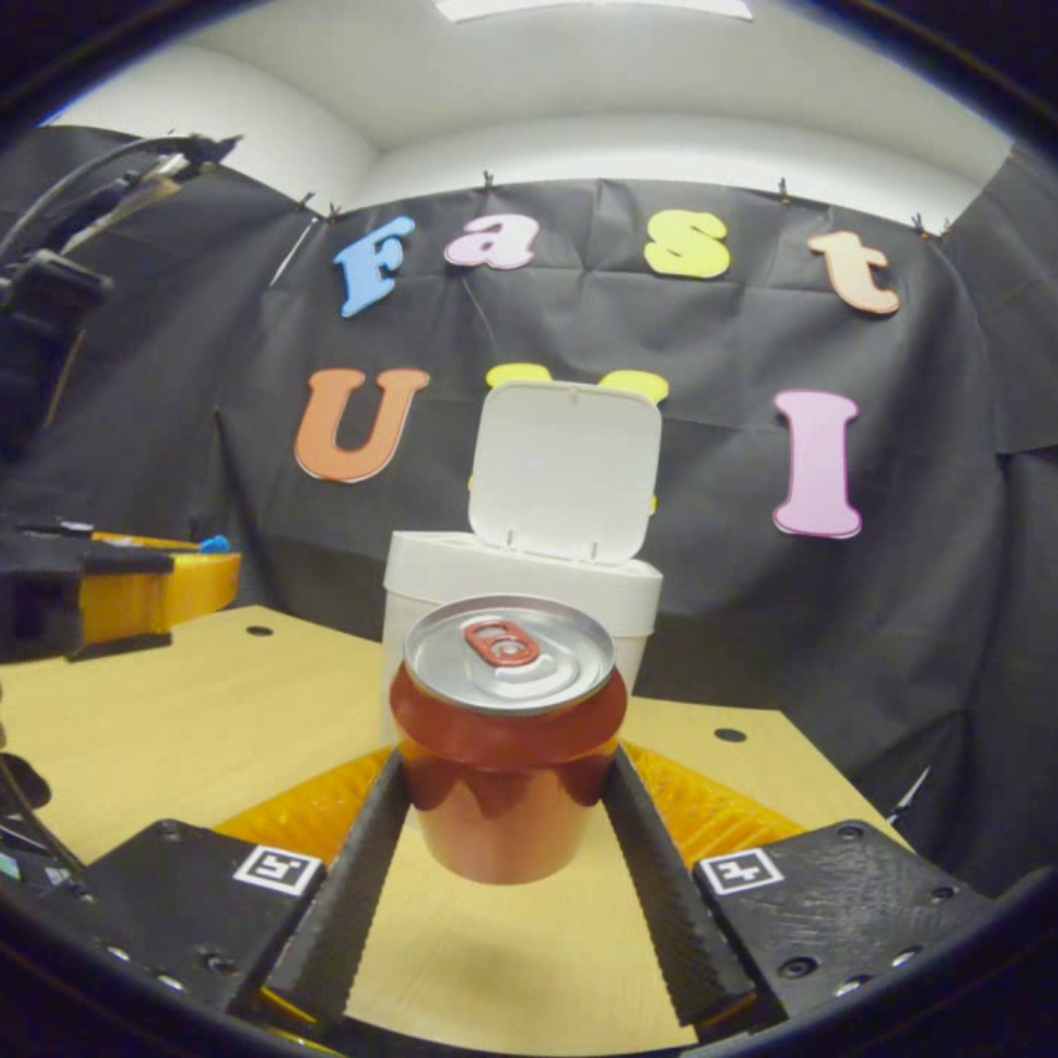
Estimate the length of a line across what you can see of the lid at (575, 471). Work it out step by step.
True span ≈ 19.1 cm
Edge pixels: (473, 458), (654, 481)
Span in the image = √((654 - 473)² + (481 - 458)²) = 182 px
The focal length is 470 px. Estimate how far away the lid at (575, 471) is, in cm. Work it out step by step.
Depth = focal length · true span / span in the image = 470 · 19.1 / 182 = 49.3 cm
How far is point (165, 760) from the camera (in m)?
0.342
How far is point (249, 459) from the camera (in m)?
0.955
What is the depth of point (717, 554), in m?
0.750
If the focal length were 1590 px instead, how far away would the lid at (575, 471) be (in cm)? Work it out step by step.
Depth = focal length · true span / span in the image = 1590 · 19.1 / 182 = 166.9 cm
